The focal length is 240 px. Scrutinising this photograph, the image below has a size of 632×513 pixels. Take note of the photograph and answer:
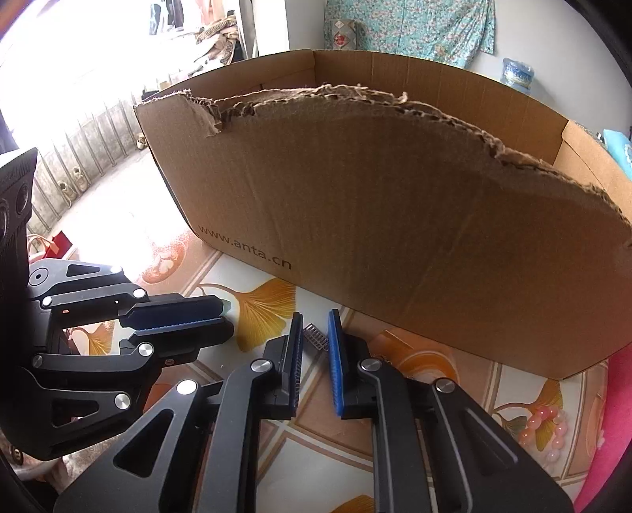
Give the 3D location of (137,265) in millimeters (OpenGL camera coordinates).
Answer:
(-161, -4, -179)

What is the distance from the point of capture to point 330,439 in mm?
100

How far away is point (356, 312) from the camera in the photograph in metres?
0.143

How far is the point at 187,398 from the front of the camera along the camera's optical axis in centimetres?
6.1

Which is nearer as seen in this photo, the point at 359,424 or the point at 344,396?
the point at 344,396

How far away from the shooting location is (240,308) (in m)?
0.153

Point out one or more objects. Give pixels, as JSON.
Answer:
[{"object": "pink bead bracelet", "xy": [543, 428]}, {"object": "gold chain fragment", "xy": [385, 360]}]

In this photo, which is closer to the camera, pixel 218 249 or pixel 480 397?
pixel 480 397

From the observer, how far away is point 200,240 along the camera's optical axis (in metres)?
0.185

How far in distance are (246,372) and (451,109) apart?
27.8 centimetres

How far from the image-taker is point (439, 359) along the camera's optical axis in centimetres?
12.1

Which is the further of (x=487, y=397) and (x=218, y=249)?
(x=218, y=249)

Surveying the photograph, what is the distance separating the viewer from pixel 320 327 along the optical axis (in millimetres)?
141

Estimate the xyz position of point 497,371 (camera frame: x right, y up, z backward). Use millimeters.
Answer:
(116, -70, -109)

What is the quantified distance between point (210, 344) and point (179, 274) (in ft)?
0.253

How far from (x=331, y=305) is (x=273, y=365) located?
0.075m

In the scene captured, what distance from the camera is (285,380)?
77 mm

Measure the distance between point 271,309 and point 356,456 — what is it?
0.102 m
